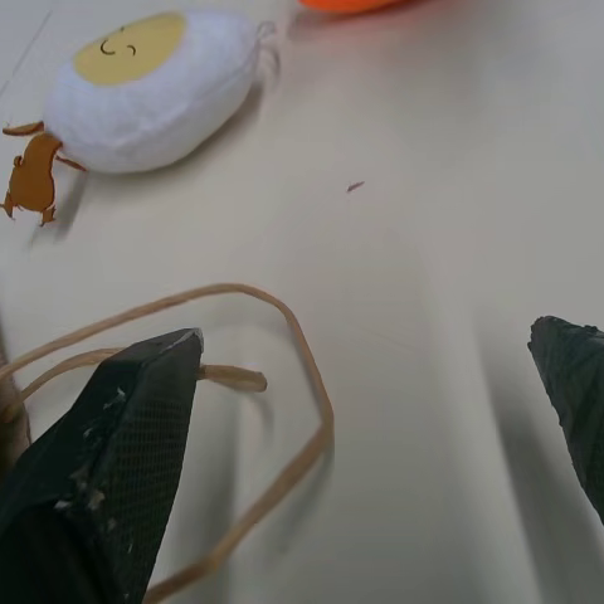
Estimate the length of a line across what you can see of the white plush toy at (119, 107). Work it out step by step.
True span ≈ 11.0 cm
Edges: (26, 151), (259, 42)
Apparent span = √((259 - 26)² + (151 - 42)²) = 257 px
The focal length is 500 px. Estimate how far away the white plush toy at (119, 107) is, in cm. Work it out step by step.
Distance = focal length · true span / apparent span = 500 · 11.0 / 257 = 21.4 cm
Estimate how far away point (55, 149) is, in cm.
20.9
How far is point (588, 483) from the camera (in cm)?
8.3
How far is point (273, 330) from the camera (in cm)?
16.2
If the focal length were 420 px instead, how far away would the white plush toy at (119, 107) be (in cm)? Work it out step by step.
Distance = focal length · true span / apparent span = 420 · 11.0 / 257 = 18.0 cm
